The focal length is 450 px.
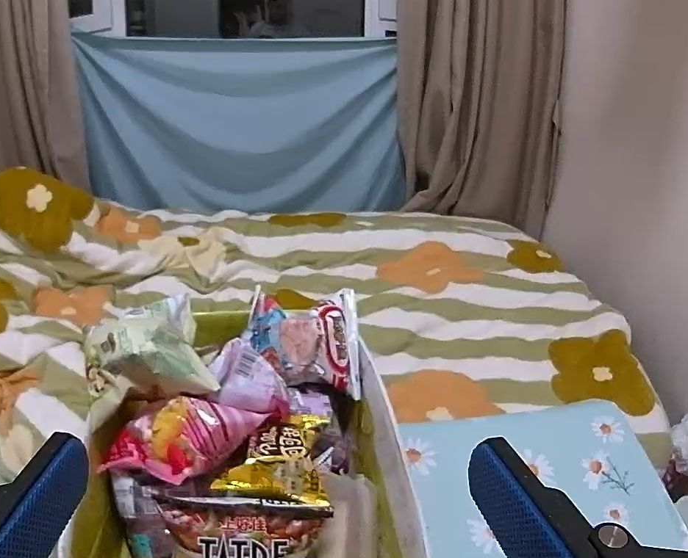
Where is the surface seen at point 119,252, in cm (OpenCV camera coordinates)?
(-55.6, -7.5, 102.6)

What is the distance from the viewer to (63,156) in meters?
1.237

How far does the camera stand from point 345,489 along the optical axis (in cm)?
31.8

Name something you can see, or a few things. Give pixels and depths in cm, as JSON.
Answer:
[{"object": "gold bag", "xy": [284, 458], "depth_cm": 30.4}, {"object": "green striped floral quilt", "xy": [431, 293], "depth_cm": 107.6}, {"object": "pale green bag", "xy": [144, 359], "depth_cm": 31.4}, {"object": "pink bag", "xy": [188, 436], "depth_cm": 28.5}]

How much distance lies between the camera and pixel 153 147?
4.844 feet

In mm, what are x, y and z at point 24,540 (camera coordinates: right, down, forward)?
(-60, 50, 59)

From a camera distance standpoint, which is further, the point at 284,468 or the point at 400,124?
the point at 400,124

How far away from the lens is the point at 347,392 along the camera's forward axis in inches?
17.13

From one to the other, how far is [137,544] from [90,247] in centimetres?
91.3

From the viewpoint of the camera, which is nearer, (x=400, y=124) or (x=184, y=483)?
(x=184, y=483)

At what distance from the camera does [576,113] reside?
1.332m

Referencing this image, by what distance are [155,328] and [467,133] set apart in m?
1.305

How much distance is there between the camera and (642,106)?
1014mm

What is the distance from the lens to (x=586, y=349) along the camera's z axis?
0.913 m

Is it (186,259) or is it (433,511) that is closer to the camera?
(433,511)

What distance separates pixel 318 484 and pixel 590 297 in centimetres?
107.1

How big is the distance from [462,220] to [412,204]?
0.183m

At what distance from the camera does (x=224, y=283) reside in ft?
3.481
